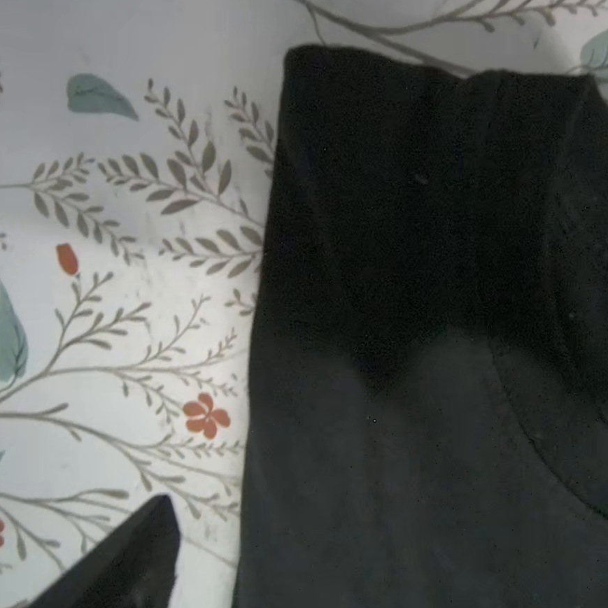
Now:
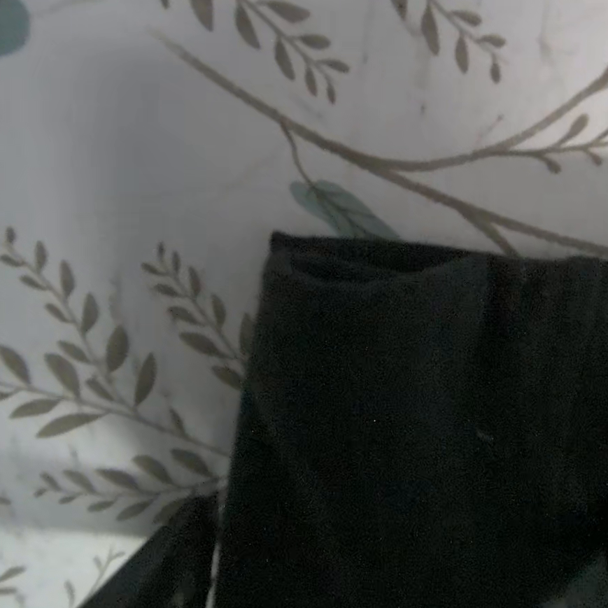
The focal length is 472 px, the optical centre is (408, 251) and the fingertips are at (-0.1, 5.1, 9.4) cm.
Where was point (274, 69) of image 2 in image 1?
out of view
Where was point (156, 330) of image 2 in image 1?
[231, 144]
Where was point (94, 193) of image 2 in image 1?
[198, 56]
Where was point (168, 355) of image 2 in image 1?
[239, 161]
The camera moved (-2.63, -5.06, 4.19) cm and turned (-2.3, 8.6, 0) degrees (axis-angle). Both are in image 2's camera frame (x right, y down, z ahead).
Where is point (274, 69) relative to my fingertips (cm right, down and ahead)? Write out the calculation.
In image 1: out of view, so can't triangulate
Estimated depth: about 8.7 cm
Right of the camera: about -2.5 cm
Down from the camera: about -3.1 cm
From the fingertips = (right, down, depth) - fingertips = (-2.5, -3.1, 8.7) - (-0.1, 5.1, 9.4) = (-2.4, -8.2, -0.7) cm
Between the fingers? no
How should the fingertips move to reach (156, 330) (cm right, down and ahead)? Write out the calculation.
In image 1: (231, 144)
Lens distortion: small
With the camera's turn undone = (231, 144) rotated by (2.3, -8.6, 0) degrees = (142, 115)
Shift in y = 115 - 330 = -215 px
Pixels from centre = 115 - 251 = -136 px
Depth = (focal length * move down - pixels from centre * move ahead) / shift = (472 * (-5.06) - (-136) * 4.19) / (-215) = (-2388.32 - (-569.84)) / (-215) = -1818.48 / (-215) = 8.5 cm
Right of the camera = (x - centre x) * depth / focal length = (156 - 408) * 8.5 / 472 = -4.5 cm
Down from the camera = (y - centre y) * depth / focal length = (330 - 251) * 8.5 / 472 = 1.4 cm
From the fingertips = (right, down, depth) - fingertips = (-4.5, 1.4, 8.5) - (-0.1, 5.1, 9.4) = (-4.4, -3.7, -0.9) cm
Between the fingers? no
